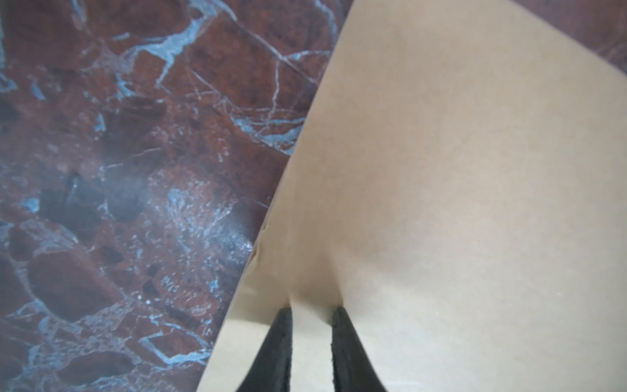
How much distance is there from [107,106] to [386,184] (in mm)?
100

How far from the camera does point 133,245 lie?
8.9 cm

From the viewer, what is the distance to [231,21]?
0.069 m

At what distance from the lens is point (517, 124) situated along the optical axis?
7.4 cm

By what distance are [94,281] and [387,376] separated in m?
0.137

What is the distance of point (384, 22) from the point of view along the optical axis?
6.7 centimetres

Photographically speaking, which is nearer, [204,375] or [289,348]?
[289,348]

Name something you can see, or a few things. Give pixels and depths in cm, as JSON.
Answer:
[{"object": "file bag", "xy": [440, 169], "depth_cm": 7.8}, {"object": "red marble table", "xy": [102, 136], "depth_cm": 7.8}]

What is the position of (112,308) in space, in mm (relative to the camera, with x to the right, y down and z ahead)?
(-89, 47, 97)

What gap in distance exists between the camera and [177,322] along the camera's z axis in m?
0.099

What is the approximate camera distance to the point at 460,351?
99 millimetres

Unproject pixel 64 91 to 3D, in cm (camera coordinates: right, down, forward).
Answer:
(-8.4, -3.3, 7.4)

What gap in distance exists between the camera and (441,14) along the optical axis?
66 mm

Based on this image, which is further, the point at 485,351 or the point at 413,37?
the point at 485,351

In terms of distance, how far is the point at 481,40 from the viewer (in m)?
0.068

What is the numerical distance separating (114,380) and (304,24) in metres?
0.171

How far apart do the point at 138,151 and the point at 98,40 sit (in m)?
0.033
